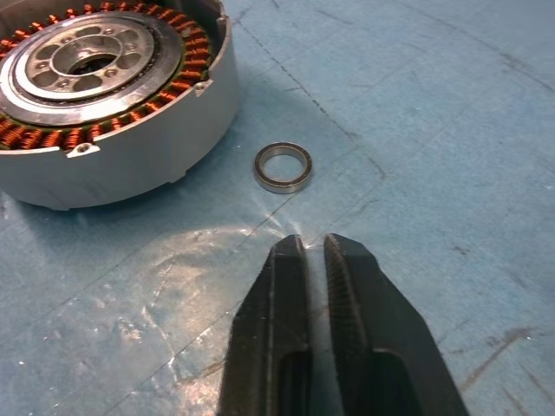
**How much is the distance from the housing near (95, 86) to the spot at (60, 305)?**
Best guess: 70 mm.

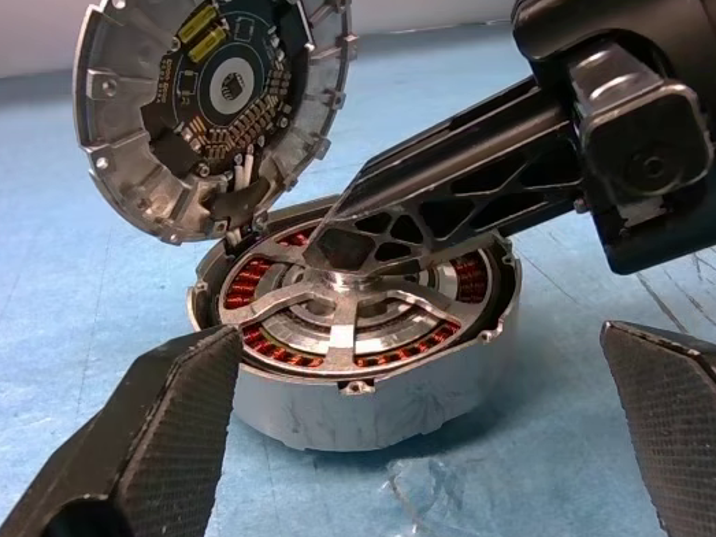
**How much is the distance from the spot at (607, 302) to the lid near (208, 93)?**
Best guess: 153 mm.

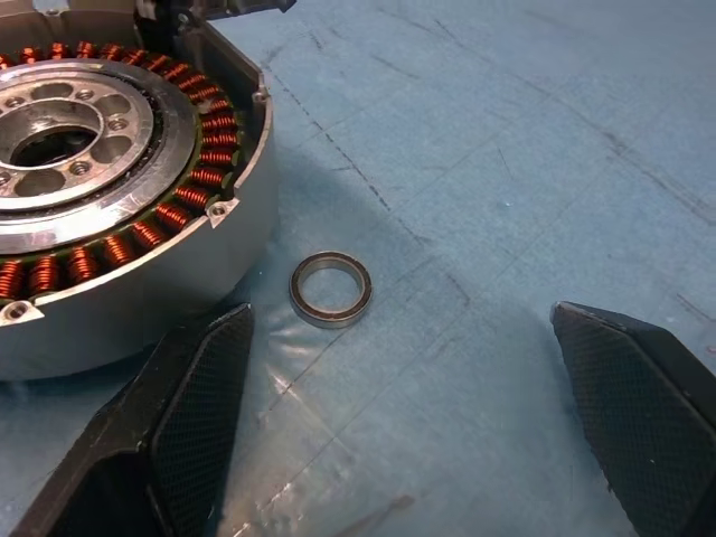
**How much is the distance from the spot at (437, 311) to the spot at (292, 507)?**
Best guess: 55 mm.

